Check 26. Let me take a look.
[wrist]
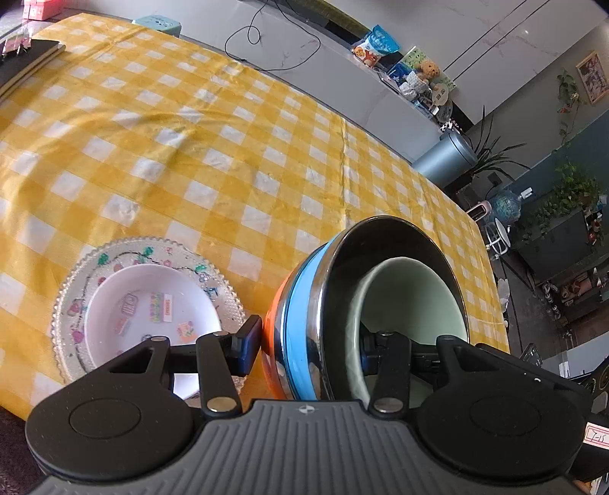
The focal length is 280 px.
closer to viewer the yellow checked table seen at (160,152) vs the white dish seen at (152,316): the white dish
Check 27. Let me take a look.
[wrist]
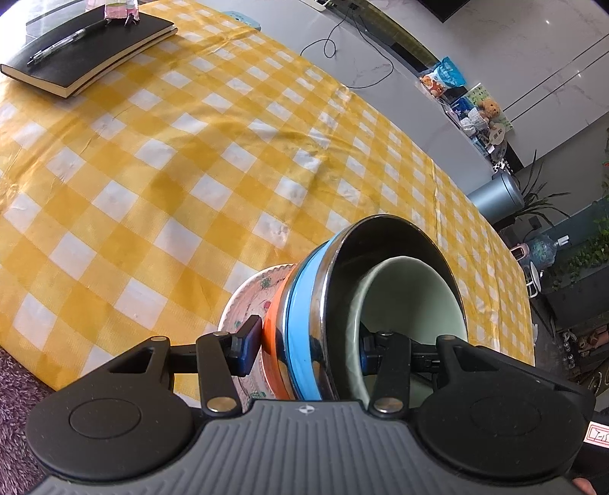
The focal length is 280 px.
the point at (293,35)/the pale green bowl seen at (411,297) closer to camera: the pale green bowl seen at (411,297)
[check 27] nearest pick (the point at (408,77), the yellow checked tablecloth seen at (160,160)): the yellow checked tablecloth seen at (160,160)
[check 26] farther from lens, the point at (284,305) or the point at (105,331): the point at (105,331)
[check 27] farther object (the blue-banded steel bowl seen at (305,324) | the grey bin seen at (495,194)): the grey bin
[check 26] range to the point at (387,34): 1189 mm
